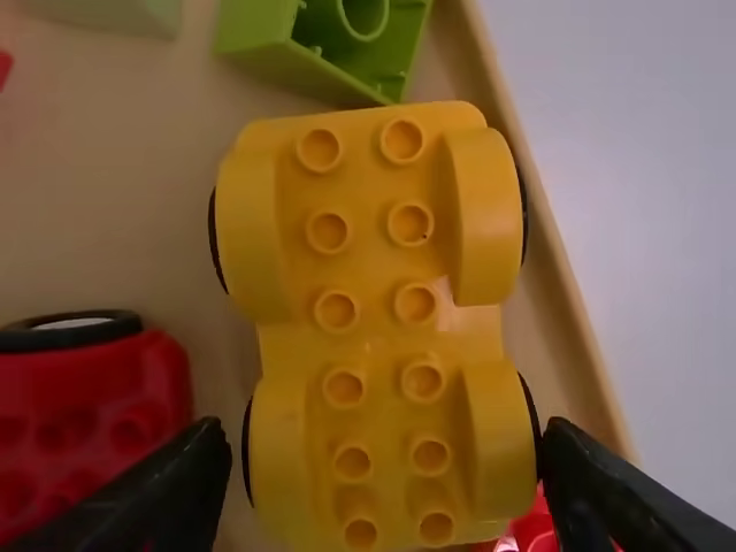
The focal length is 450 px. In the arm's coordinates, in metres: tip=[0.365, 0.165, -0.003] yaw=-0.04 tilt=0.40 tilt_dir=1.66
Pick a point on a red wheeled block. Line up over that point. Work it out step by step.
Red wheeled block: at (93, 427)
Going straight down, the gripper lands at: (380, 443)
Offset right in the picture ≈ -0.062 m
Offset up in the picture ≈ 0.003 m
Picture right, in the arm's axes = (cos(yaw), sin(yaw)) = (cos(-0.04), sin(-0.04)) = (0.999, -0.040)
Picture up, in the arm's axes = (-sin(yaw), cos(yaw)) = (0.040, 0.999)
Move = offset right × picture right + offset up × picture up = -0.062 × (0.999, -0.040) + 0.003 × (0.040, 0.999) = (-0.062, 0.005) m
Goal = tip + move = (0.365, 0.165) + (-0.062, 0.005) = (0.303, 0.170) m
Distance to move = √((-0.062)² + 0.005²) = 0.062 m
Lined up before the move (within 0.02 m)? 0.062 ≥ 0.02, so no
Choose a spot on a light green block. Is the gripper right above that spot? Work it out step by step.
Light green block: at (270, 48)
Going straight down, the gripper lands at: (380, 443)
Offset right in the picture ≈ -0.020 m
Offset up in the picture ≈ 0.078 m
Picture right, in the arm's axes = (cos(yaw), sin(yaw)) = (cos(-0.04), sin(-0.04)) = (0.999, -0.040)
Picture up, in the arm's axes = (-sin(yaw), cos(yaw)) = (0.040, 0.999)
Move = offset right × picture right + offset up × picture up = -0.020 × (0.999, -0.040) + 0.078 × (0.040, 0.999) = (-0.017, 0.079) m
Goal = tip + move = (0.365, 0.165) + (-0.017, 0.079) = (0.348, 0.244) m
Distance to move = √((-0.017)² + 0.079²) = 0.081 m
Lined up (within 0.02 m)? 0.081 ≥ 0.02, so no
